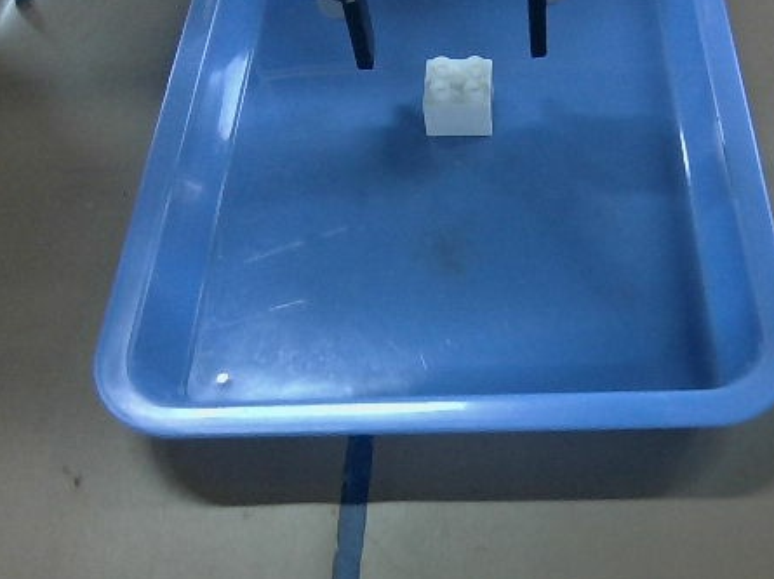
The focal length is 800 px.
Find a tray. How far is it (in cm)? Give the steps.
Pixel: (338, 272)
Edge pixels: (138, 199), (766, 199)
Span in pixels = 766 - 138 = 628 px
Real span ≈ 26.3 cm
Distance = focal length * real span / span in pixels = 800 * 26.3 / 628 = 33.5 cm
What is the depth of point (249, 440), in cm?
31.6
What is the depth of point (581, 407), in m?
0.285
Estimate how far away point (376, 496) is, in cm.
30.2
